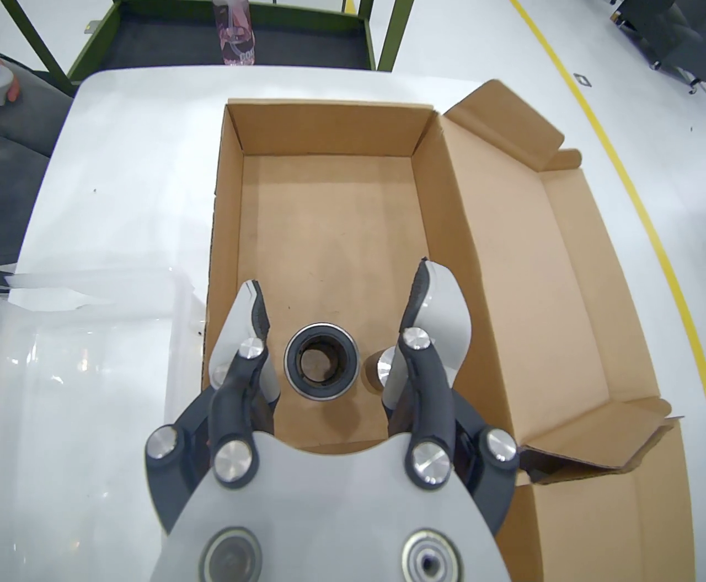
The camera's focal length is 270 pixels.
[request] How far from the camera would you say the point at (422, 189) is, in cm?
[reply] Roughly 30.3 cm from the viewpoint.
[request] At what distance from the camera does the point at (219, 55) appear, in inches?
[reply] About 24.2 in.
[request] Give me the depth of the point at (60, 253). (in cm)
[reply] I'd say 25.4 cm.
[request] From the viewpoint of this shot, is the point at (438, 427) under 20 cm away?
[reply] Yep
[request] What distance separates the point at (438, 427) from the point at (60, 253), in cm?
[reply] That's roughly 37.2 cm.
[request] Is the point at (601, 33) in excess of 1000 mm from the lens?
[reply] Yep
